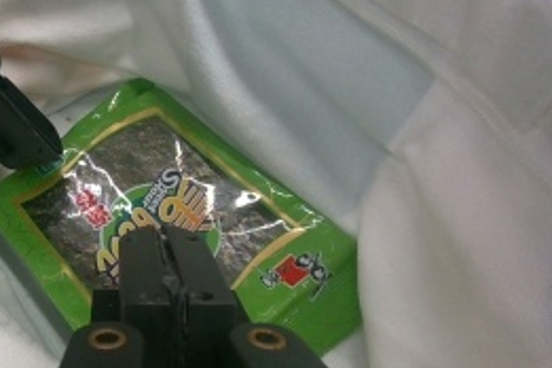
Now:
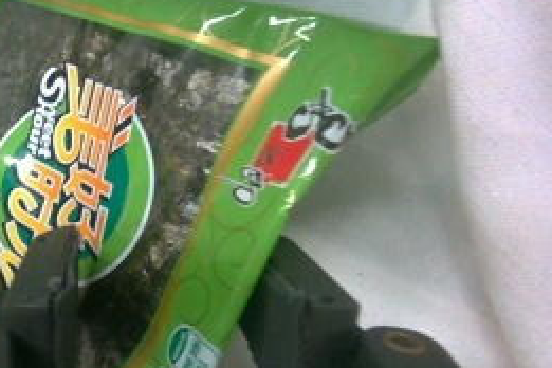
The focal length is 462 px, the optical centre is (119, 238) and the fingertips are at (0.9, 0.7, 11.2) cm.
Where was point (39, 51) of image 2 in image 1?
[166, 155]
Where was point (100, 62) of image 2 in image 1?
[204, 180]
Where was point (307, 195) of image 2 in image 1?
[301, 296]
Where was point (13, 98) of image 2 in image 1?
[140, 171]
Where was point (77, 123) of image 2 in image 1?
[179, 204]
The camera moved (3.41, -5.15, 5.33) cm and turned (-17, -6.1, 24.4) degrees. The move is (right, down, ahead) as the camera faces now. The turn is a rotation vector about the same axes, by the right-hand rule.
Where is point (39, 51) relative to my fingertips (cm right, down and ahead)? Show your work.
Same point in image 1: (166, 155)
Lens distortion: small
Corrected for the turn = (166, 155) rotated by (17, 6.1, -24.4) degrees = (148, -23)
Parallax in x = 148 − 39 = 109 px
Pixels from centre = 148 − 119 = 29 px
Depth = (focal length × move right − pixels from centre × move ahead) / parallax = (462 × 3.41 − 29 × 5.33) / 109 = (1575.42 − 154.57) / 109 = 1420.85 / 109 = 13.0 cm
Right of the camera = (x − centre x) × depth / focal length = (39 − 119) × 13.0 / 462 = -2.3 cm
Down from the camera = (y − centre y) × depth / focal length = (51 − 238) × 13.0 / 462 = -5.3 cm
From the fingertips = (right, down, depth) − fingertips = (-2.3, -5.3, 13.0) − (0.9, 0.7, 11.2) = (-3.2, -6.0, 1.8) cm
Would the fingertips close on that exact spot? no
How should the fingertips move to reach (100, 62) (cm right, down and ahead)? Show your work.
Same point in image 1: (204, 180)
Lens distortion: small
Corrected for the turn = (204, 180) rotated by (17, 6.1, -24.4) degrees = (199, -15)
Parallax in x = 199 − 100 = 99 px
Pixels from centre = 199 − 119 = 80 px
Depth = (focal length × move right − pixels from centre × move ahead) / parallax = (462 × 3.41 − 80 × 5.33) / 99 = (1575.42 − 426.4) / 99 = 1149.02 / 99 = 11.6 cm
Right of the camera = (x − centre x) × depth / focal length = (100 − 119) × 11.6 / 462 = -0.5 cm
Down from the camera = (y − centre y) × depth / focal length = (62 − 238) × 11.6 / 462 = -4.4 cm
From the fingertips = (right, down, depth) − fingertips = (-0.5, -4.4, 11.6) − (0.9, 0.7, 11.2) = (-1.4, -5.1, 0.4) cm
Would the fingertips close on that exact spot? no
